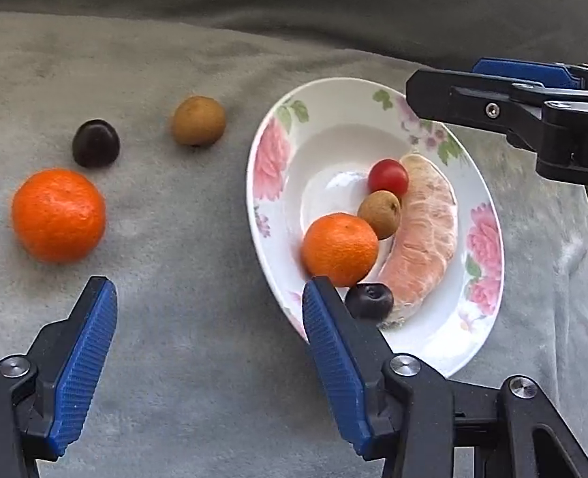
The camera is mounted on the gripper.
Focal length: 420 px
**Question:** Can you see whether the spot at pixel (328, 159) or the spot at pixel (257, 408) is farther from the camera?
(a) the spot at pixel (328, 159)
(b) the spot at pixel (257, 408)
**Answer:** a

**Question:** Can you see whether the spot at pixel (409, 35) or the spot at pixel (41, 153) is farther from the camera?
(a) the spot at pixel (41, 153)
(b) the spot at pixel (409, 35)
**Answer:** b

**Question:** Can you see whether the spot at pixel (253, 149) or the spot at pixel (425, 82) is farther from the camera?
(a) the spot at pixel (425, 82)
(b) the spot at pixel (253, 149)
**Answer:** b

**Question:** What is the depth value of the spot at pixel (224, 104)?
(a) 12.2 cm
(b) 3.5 cm
(c) 6.5 cm
(d) 22.7 cm
**Answer:** d

**Question:** Measure how far the spot at pixel (257, 408) and the spot at pixel (253, 149) are from each other.
(a) 12.2 cm
(b) 6.9 cm
(c) 38.0 cm
(d) 21.5 cm
**Answer:** a

